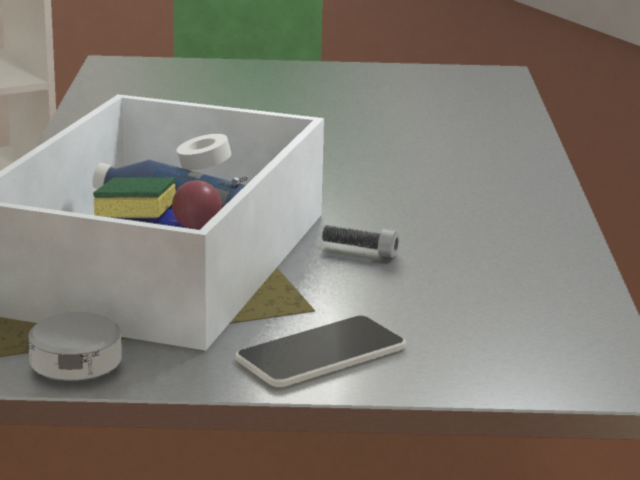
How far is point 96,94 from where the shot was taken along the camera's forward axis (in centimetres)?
217.7

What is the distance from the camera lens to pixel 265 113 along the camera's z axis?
5.608 feet

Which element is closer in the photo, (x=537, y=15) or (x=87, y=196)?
(x=87, y=196)

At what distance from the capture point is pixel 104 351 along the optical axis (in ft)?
4.392

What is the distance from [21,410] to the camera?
4.323 ft

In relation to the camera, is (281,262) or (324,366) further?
(281,262)

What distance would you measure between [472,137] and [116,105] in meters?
0.538

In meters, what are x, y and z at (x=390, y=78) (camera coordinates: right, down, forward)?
(0.111, -0.253, 2.293)

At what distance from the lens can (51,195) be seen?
1608 mm

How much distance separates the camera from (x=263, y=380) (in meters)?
1.355

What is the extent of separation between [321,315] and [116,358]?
0.233 meters

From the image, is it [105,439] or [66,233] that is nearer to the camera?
[66,233]

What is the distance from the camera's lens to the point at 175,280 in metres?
1.387

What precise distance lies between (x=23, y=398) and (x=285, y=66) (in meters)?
1.131

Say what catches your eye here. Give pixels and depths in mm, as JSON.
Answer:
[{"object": "sponge", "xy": [134, 197], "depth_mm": 1469}, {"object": "phone", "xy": [319, 351], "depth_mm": 1394}]

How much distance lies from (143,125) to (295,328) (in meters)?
0.421

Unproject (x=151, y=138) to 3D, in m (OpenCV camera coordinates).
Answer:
(-0.203, -0.122, 1.763)

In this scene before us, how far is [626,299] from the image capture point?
1.542 m
